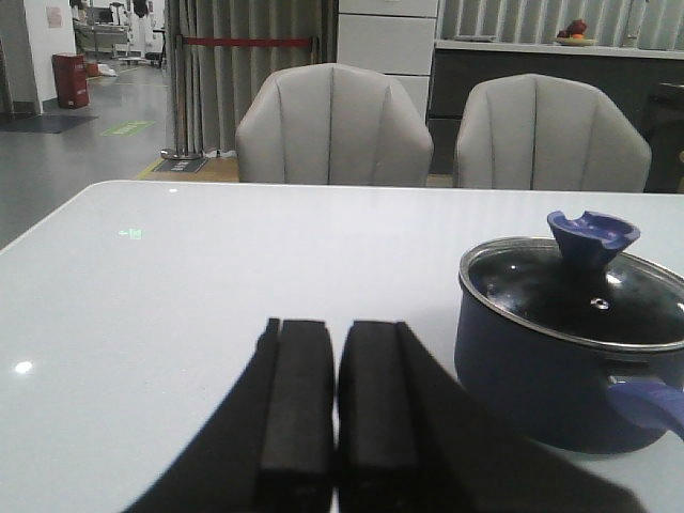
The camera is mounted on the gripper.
Prompt: Point to the lid, then give the depth in meters.
Response: <584, 289>, 0.36 m

Prompt: Camera distance of the surface at <128, 366>? A rough figure will do.
Response: Roughly 0.42 m from the viewpoint.

Prompt: Need the farther of the surface at <243, 202> and the surface at <595, 401> from the camera.
Response: The surface at <243, 202> is the farther one.

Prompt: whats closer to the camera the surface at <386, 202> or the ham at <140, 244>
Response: No ham in view, so I can't say.

